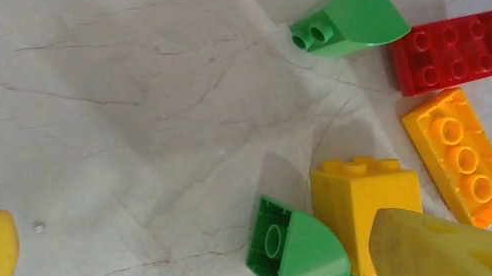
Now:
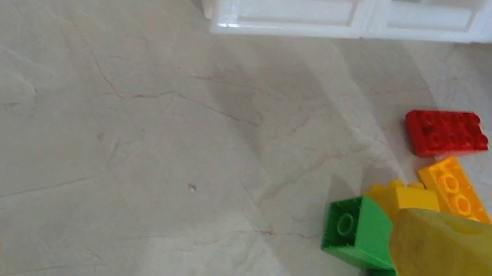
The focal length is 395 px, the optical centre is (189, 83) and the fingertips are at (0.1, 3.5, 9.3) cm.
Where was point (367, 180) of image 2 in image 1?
[321, 149]
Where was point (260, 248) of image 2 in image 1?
out of view
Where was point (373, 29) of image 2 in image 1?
out of view
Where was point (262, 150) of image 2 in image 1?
[148, 142]
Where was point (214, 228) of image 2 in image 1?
[80, 275]
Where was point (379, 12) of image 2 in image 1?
out of view
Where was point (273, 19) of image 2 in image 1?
out of view
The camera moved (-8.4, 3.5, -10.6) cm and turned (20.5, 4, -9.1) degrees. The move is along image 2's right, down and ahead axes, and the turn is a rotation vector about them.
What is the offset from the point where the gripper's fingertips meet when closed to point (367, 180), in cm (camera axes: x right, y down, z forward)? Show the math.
Same point in image 1: (321, 149)
Lens distortion: small
With the camera's turn undone = (321, 149) rotated by (-20.5, -4, 9.1) degrees = (282, 329)
Disparity in y = 329 − 180 = 149 px
Pixels from centre = 329 − 83 = 246 px
Depth = (focal length × move down − pixels from centre × move ahead) / disparity = (395 × 3.5 − 246 × (-10.6)) / 149 = (1382.5 − (-2607.6)) / 149 = 3990.1 / 149 = 26.8 cm
Right of the camera ≈ 12.2 cm
Down from the camera ≈ 6.7 cm
From the fingertips = (right, down, depth) − fingertips = (12.2, 6.7, 26.8) − (0.1, 3.5, 9.3) = (12.1, 3.2, 17.5) cm
Between the fingers? no
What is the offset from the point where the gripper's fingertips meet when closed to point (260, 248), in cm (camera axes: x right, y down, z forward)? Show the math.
Same point in image 1: out of view, so can't triangulate
Depth by eye ≈ 22.8 cm
Right of the camera = (x − centre x) × depth / focal length = (260 − 189) × 22.8 / 395 = 4.1 cm
Down from the camera = (y − centre y) × depth / focal length = (248 − 83) × 22.8 / 395 = 9.5 cm
From the fingertips = (right, down, depth) − fingertips = (4.1, 9.5, 22.8) − (0.1, 3.5, 9.3) = (4.0, 6.0, 13.5) cm
Between the fingers? no
